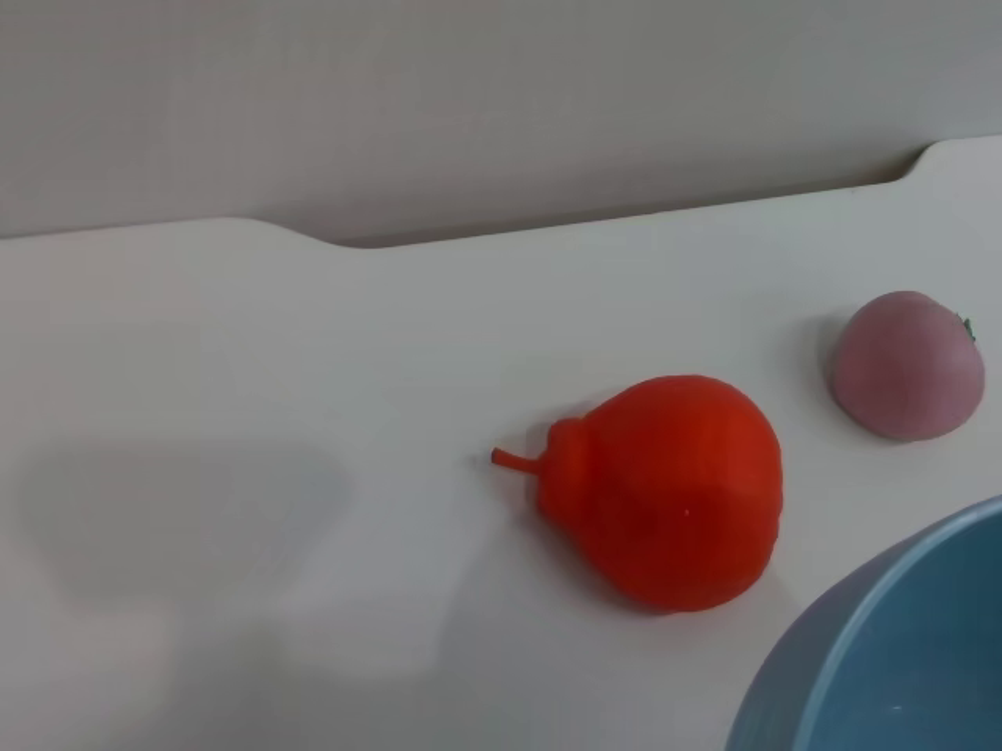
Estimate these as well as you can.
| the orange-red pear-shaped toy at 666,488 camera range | 0.318 meters |
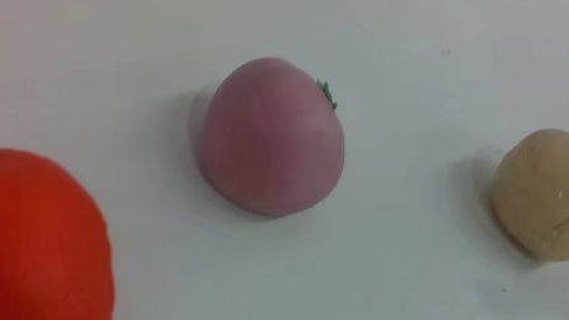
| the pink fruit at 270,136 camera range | 0.300 meters |
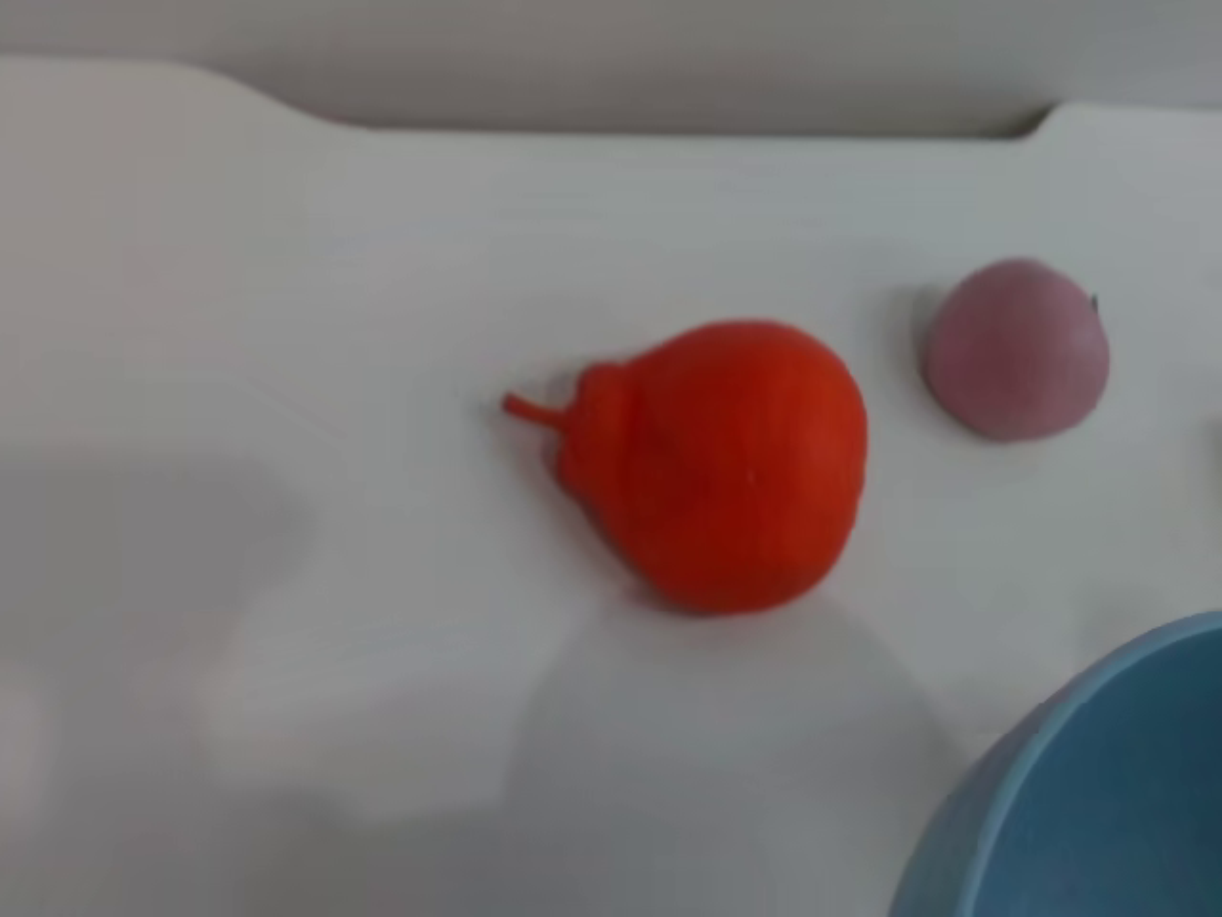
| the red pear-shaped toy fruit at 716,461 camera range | 0.303 meters |
